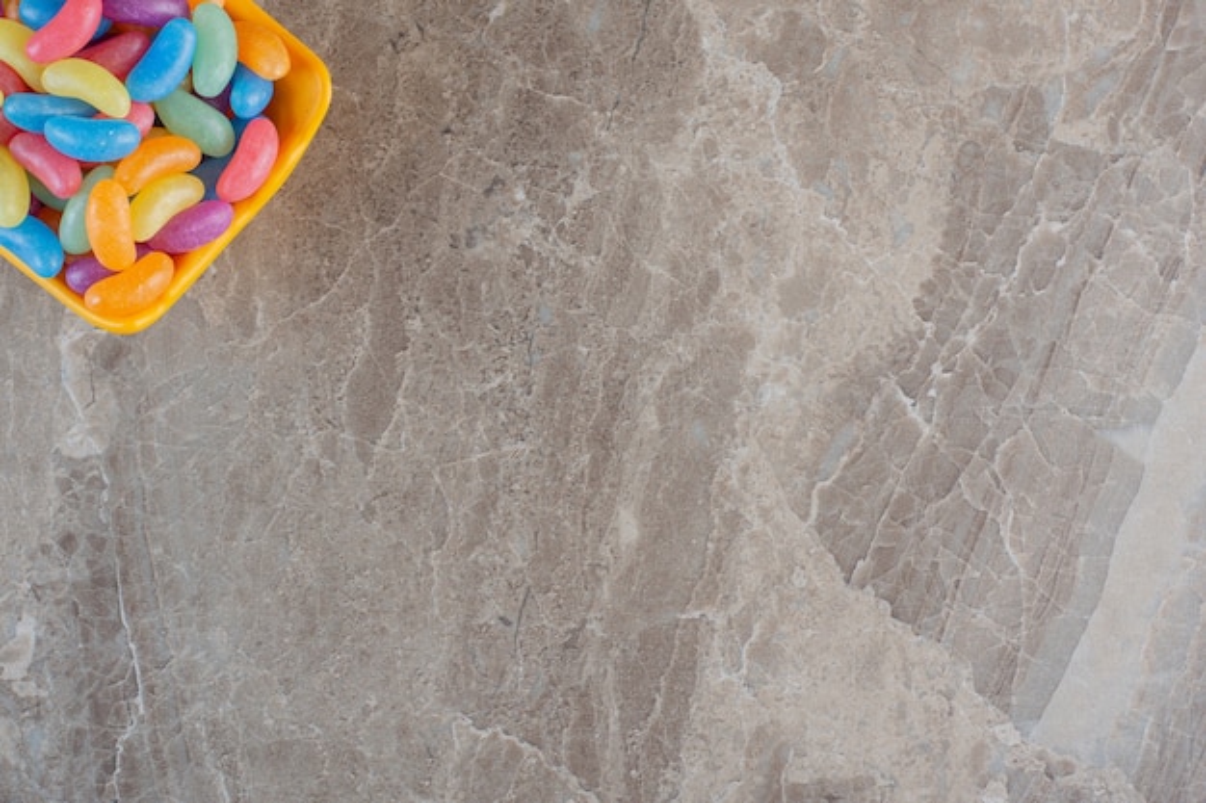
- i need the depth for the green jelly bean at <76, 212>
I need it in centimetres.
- about 38 cm
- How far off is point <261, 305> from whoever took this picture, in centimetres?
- about 42 cm
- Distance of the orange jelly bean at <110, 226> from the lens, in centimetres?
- about 37 cm
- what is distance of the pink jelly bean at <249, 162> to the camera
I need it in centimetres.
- about 38 cm
